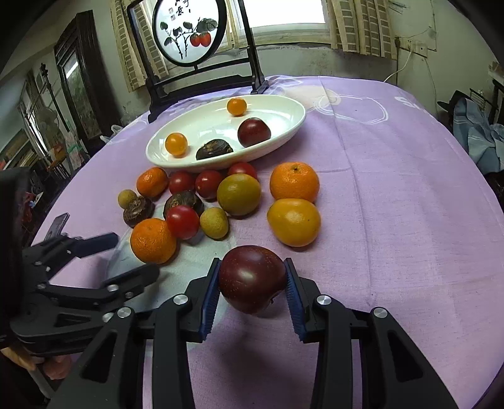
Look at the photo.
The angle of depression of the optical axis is 46 degrees.
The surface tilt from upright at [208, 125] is 83 degrees.
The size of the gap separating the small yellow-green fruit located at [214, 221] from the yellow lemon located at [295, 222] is 3.7 cm.
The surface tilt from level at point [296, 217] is 18 degrees.
